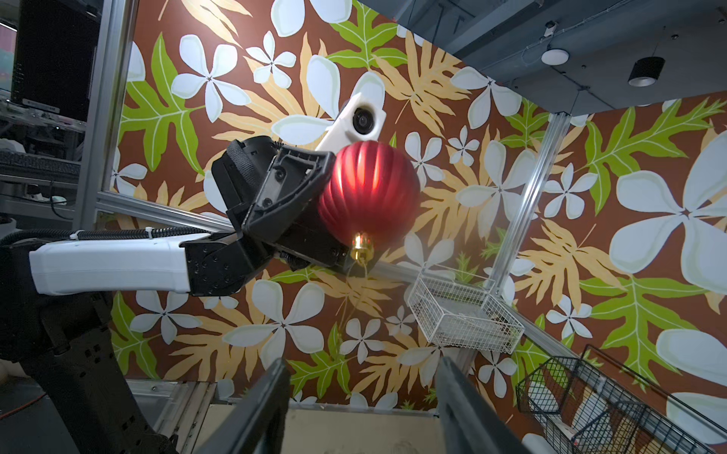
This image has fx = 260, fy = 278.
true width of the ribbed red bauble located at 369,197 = 5.3 centimeters
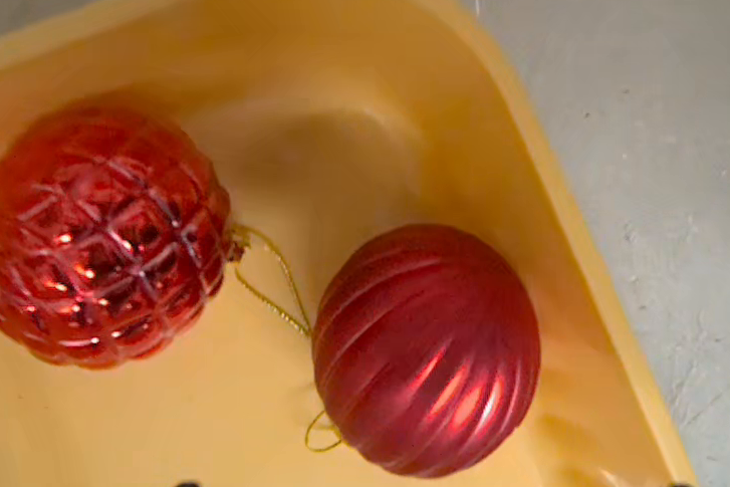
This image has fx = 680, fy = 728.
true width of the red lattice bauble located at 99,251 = 5.3 centimeters
